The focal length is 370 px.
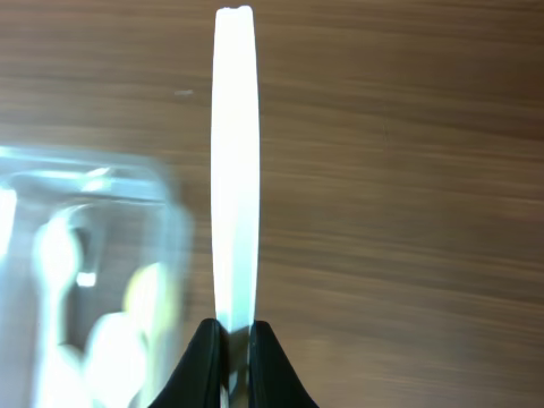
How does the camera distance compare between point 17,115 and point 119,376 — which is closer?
point 119,376

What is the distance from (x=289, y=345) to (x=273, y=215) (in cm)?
9.4

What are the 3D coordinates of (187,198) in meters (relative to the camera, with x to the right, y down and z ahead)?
(-0.066, -0.004, 0.280)

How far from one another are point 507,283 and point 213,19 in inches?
11.87

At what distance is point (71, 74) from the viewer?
0.967 feet

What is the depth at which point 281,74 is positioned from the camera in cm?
29.6

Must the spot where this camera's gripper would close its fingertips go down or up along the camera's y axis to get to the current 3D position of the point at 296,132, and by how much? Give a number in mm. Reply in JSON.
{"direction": "up", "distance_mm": 90}

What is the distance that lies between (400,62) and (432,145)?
0.231ft

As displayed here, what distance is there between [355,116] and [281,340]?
0.582 feet

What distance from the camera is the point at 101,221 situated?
27.5cm

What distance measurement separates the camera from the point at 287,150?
11.30 inches

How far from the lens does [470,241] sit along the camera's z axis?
278mm

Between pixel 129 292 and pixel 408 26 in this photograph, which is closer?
pixel 129 292

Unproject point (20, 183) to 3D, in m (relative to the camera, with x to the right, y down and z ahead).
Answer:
(-0.205, -0.017, 0.279)

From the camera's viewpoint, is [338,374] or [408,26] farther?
[408,26]

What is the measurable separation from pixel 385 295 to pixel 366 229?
0.048 meters

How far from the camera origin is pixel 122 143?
28.6 centimetres

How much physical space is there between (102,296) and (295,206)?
0.161 m

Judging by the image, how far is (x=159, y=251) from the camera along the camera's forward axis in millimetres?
273

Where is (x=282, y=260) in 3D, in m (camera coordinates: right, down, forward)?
(0.007, 0.041, 0.274)

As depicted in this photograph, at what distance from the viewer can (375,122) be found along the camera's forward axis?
0.291 m

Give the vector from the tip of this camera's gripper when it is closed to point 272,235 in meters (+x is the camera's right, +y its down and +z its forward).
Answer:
(0.010, -0.011, 0.183)

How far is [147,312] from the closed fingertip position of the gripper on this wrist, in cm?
19.5

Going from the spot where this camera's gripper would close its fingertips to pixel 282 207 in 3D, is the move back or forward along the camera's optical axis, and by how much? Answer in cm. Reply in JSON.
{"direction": "forward", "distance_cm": 18.6}

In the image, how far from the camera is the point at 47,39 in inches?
11.79
